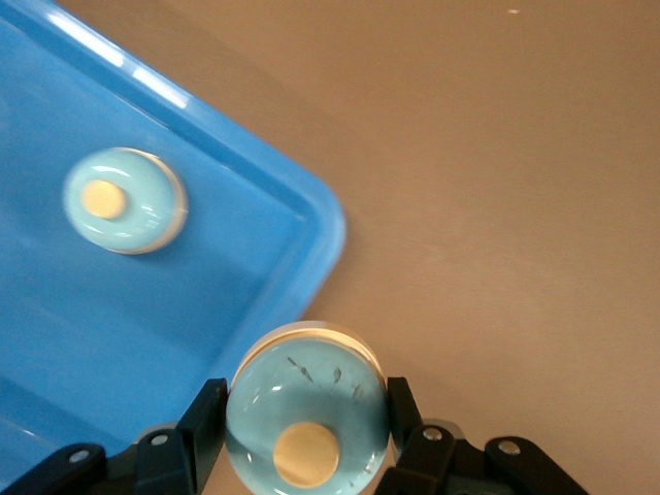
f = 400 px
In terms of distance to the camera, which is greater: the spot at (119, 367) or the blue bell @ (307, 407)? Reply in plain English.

Of the spot at (119, 367) and the blue bell @ (307, 407), the camera is farther from the spot at (119, 367).

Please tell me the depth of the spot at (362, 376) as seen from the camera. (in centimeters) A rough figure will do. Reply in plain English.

The distance from the camera to the spot at (362, 376) is 13cm.

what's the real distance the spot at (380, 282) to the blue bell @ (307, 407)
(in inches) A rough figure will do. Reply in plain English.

Measured point to point, the spot at (380, 282) and the blue bell @ (307, 407) are 6in apart.

